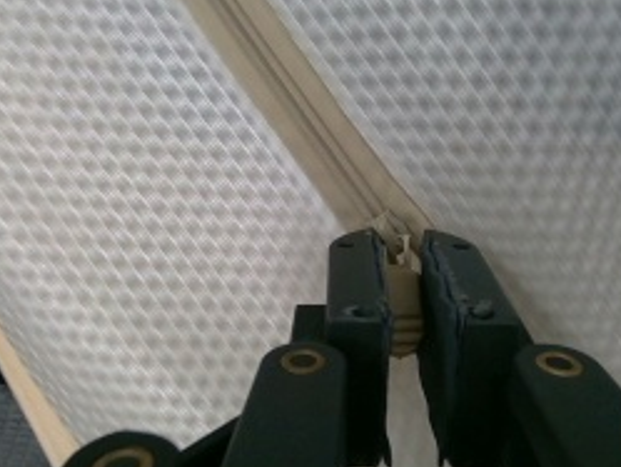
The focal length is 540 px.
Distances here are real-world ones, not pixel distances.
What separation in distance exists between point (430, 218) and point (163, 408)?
78 millimetres

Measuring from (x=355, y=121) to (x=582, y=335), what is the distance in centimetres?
8.1

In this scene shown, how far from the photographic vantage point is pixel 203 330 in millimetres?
128

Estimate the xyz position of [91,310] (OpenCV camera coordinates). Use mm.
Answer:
(-52, 19, 133)

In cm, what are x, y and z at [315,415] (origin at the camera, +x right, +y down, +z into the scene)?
(0.1, 2.0, 6.0)

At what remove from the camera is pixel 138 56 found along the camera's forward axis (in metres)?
0.12

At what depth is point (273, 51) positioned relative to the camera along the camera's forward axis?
0.12 metres

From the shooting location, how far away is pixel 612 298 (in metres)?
0.14

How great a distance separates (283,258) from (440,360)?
53 millimetres

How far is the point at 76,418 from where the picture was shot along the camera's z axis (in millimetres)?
143

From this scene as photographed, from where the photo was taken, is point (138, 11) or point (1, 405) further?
point (1, 405)

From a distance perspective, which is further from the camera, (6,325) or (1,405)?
(1,405)

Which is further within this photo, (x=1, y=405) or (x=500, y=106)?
(x=1, y=405)

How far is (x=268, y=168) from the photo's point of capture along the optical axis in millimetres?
124

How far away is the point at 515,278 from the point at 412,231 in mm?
29

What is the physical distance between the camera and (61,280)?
5.26 inches

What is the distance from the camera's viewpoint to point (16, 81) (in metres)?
0.13

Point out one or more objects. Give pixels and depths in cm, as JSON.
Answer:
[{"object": "cream zipper", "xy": [290, 86], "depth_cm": 12.1}]
